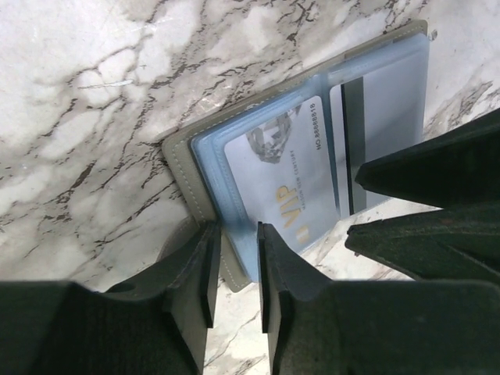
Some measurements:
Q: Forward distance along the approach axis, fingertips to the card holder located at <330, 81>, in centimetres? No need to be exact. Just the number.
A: 5
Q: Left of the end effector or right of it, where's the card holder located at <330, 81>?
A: right
